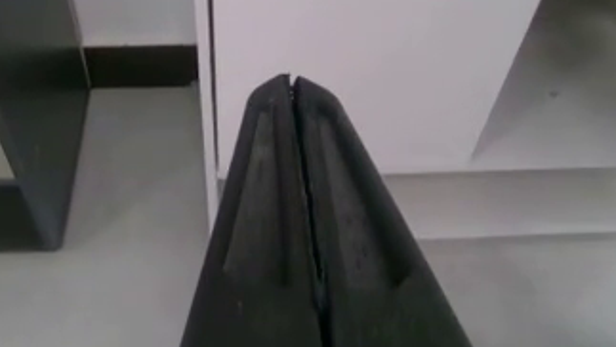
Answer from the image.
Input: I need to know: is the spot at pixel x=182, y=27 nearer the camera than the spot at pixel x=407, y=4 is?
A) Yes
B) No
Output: B) No
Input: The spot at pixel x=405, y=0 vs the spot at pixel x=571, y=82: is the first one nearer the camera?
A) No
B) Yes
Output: B) Yes
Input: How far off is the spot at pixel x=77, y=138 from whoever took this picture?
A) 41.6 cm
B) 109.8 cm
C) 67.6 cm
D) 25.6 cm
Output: C) 67.6 cm
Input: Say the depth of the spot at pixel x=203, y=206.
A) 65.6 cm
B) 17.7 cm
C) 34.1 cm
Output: A) 65.6 cm
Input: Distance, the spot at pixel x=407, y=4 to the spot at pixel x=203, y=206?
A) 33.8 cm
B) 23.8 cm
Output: A) 33.8 cm
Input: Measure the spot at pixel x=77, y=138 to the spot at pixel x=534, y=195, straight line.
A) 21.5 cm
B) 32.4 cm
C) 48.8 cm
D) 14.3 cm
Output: C) 48.8 cm
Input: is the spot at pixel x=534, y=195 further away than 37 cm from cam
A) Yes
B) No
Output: A) Yes
